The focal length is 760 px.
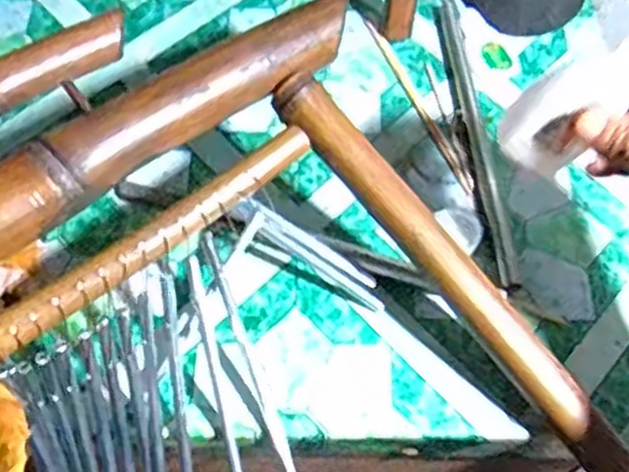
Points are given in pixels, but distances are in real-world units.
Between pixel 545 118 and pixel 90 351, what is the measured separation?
24.9 cm

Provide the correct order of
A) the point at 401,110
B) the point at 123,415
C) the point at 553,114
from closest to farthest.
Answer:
the point at 553,114 < the point at 123,415 < the point at 401,110

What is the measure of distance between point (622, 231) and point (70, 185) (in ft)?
1.076

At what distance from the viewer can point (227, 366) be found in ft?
1.372

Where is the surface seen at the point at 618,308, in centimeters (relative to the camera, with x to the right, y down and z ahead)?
(18.1, 4.3, 43.9)

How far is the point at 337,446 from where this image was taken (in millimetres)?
408

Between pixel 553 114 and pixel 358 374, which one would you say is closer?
pixel 553 114

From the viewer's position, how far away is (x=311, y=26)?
41.7cm

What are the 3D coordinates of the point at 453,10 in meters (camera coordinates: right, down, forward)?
(0.102, -0.165, 0.555)

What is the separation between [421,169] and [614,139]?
0.163m

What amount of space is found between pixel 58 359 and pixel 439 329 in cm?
20.6

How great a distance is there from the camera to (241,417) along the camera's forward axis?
40.3 cm

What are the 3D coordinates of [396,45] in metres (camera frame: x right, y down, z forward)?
(0.059, -0.137, 0.548)

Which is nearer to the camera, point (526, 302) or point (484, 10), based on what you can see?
point (526, 302)

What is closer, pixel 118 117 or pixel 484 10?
pixel 118 117

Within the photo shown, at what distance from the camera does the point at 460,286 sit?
393 mm

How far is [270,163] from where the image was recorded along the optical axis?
0.400 m

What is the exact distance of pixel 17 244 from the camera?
1.151ft

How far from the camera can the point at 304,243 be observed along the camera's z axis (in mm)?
442

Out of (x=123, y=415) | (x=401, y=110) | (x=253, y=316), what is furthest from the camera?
(x=401, y=110)

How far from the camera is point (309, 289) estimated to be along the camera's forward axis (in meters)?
0.446

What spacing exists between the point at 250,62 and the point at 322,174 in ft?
0.357

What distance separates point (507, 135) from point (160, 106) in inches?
6.85
